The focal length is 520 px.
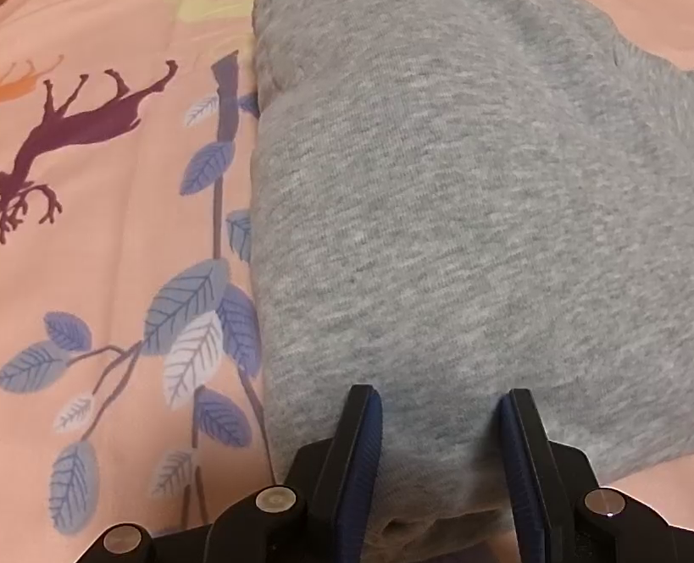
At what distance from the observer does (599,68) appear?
0.565ft

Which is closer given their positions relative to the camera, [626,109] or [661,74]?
[626,109]

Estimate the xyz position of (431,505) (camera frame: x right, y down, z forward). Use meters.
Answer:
(0.017, 0.050, 0.109)

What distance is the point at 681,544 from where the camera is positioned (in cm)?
6.0

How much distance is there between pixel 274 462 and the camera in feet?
0.412

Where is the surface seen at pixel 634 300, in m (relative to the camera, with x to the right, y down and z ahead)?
(0.078, 0.006, 0.128)

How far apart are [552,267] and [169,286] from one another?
0.410ft

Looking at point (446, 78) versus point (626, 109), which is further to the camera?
point (626, 109)

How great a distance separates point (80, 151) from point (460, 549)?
220mm

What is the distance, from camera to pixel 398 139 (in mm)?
137

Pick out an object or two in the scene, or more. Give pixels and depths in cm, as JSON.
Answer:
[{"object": "bed", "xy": [25, 284], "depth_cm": 17.5}, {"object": "grey garment", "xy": [491, 217], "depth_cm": 12.9}]

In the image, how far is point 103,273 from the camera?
0.588 ft

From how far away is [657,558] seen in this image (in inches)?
2.17

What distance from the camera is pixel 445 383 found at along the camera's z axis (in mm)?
116

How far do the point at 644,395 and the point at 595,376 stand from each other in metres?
0.018

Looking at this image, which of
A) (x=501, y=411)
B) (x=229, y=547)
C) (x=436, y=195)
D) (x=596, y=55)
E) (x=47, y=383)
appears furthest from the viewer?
(x=596, y=55)

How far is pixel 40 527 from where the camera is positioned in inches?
4.96

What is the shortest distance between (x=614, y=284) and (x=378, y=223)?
66mm
